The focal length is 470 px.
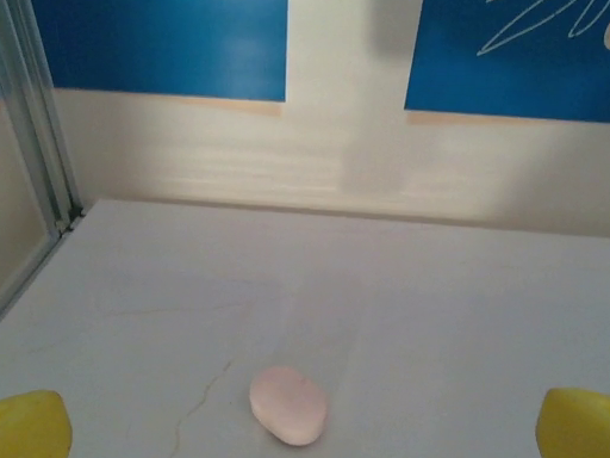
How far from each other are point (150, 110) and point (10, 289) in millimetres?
231

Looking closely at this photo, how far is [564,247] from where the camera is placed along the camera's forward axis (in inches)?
20.43

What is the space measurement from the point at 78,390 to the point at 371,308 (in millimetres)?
250

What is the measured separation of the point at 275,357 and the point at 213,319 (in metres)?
0.069

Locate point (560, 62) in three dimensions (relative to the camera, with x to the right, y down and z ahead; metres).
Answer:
(0.248, -0.162, 0.460)

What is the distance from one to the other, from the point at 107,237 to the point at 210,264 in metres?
0.122

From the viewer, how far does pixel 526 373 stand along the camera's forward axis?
376 mm

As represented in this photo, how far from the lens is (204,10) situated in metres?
0.449

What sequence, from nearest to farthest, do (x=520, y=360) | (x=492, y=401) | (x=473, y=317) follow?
(x=492, y=401) < (x=520, y=360) < (x=473, y=317)

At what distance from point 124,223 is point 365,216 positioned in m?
0.278

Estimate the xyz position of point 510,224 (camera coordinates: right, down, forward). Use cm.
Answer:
(24.4, -0.5, 56.0)

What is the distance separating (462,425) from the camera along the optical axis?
335 mm

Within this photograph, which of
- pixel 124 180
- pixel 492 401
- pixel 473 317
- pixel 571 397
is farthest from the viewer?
pixel 124 180

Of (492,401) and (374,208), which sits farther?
(374,208)

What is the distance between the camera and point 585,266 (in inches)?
19.39

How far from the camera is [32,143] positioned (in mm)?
502

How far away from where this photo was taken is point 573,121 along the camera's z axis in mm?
490

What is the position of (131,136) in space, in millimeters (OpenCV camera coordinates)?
(-196, -104, 526)

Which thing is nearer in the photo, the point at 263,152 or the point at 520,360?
the point at 520,360

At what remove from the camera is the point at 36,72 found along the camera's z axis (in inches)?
18.81

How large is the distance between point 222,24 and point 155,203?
0.717 feet

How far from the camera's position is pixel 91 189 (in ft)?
1.860

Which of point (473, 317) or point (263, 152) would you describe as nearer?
point (473, 317)
